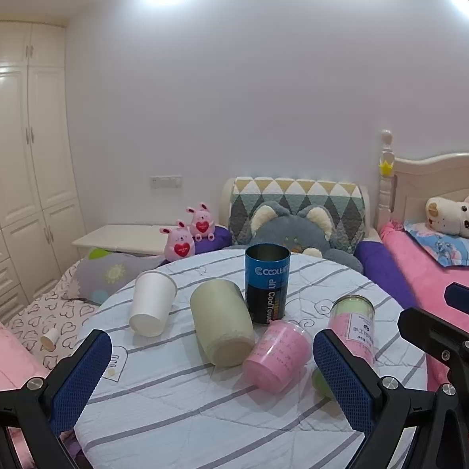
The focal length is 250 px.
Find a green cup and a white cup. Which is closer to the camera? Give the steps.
Green cup: at (222, 321), depth ~ 28.8 cm
White cup: at (152, 303), depth ~ 34.7 cm
Compare the depths: 28.8 < 34.7
Answer: green cup
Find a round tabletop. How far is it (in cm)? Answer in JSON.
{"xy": [216, 416], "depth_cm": 22.7}
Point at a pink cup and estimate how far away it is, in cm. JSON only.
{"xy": [277, 358], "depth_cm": 23.8}
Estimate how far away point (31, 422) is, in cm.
4.4
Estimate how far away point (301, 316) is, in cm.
36.6
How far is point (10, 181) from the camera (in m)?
1.257
